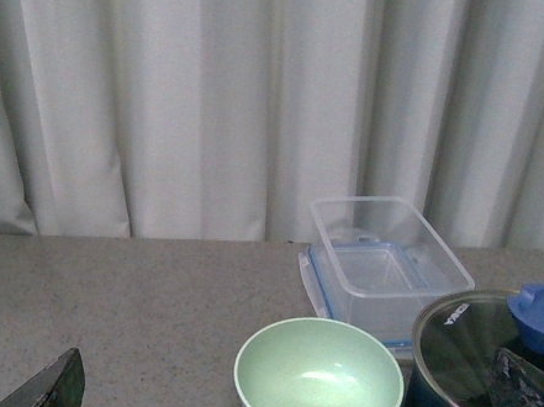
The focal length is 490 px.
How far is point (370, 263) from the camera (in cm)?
64.0
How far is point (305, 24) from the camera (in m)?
0.56
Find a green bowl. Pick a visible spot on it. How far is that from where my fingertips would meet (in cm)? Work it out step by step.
Where the fingertips would meet: at (274, 360), depth ≈ 10.0 cm
Green bowl: at (318, 382), depth ≈ 44.1 cm
Ahead = object depth - fingertip depth = 44.1 - 10.0 = 34.1 cm
Right of the fingertips ≈ 6.6 cm
Down from the fingertips ≈ 9.7 cm
Distance = √(ahead² + right² + down²) = √(34.1² + 6.6² + 9.7²) = 36.1 cm
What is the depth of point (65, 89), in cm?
57.5
